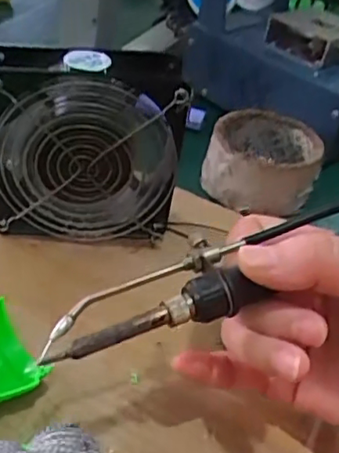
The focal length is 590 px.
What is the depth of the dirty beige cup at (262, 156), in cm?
47.6
